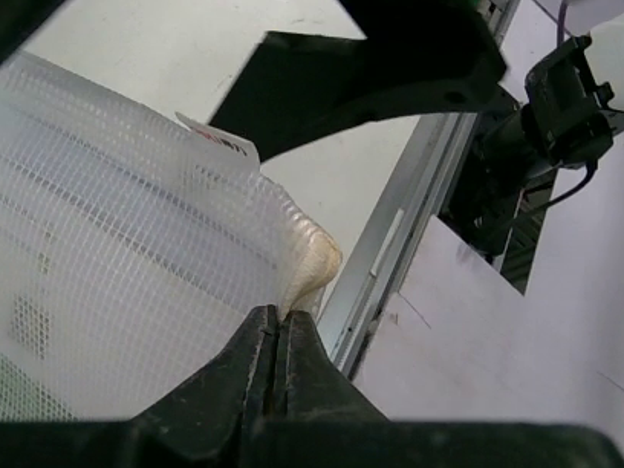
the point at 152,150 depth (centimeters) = 17.3
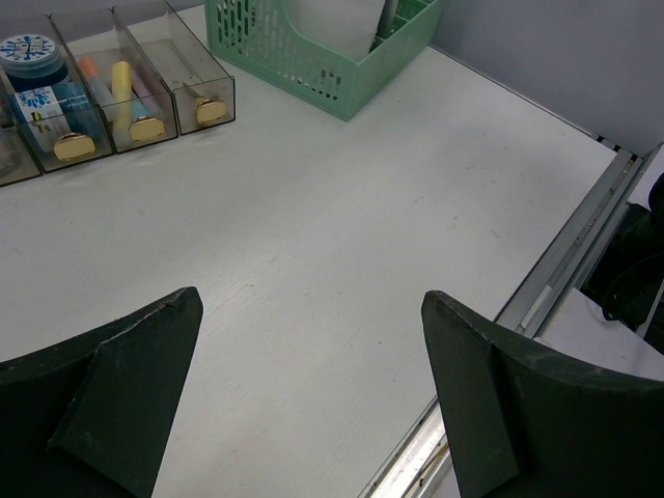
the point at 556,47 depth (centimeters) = 67.5
